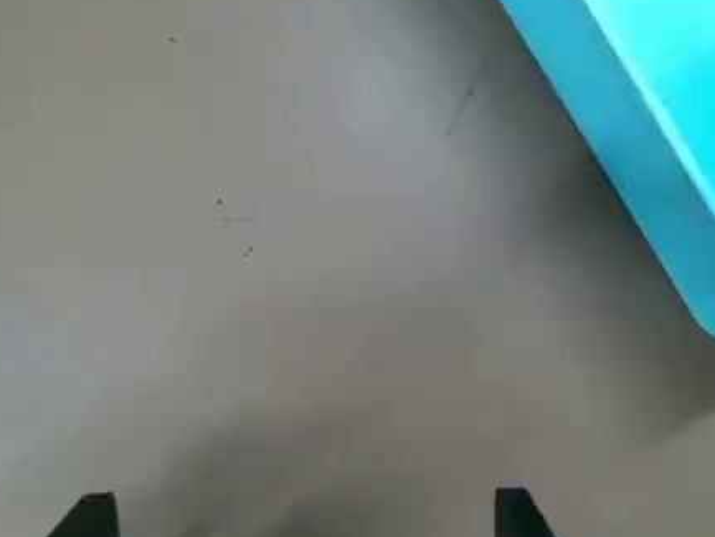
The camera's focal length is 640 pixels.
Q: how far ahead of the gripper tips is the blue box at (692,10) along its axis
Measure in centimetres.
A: 15.4 centimeters.
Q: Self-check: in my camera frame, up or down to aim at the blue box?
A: Up.
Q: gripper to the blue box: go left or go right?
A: Right.
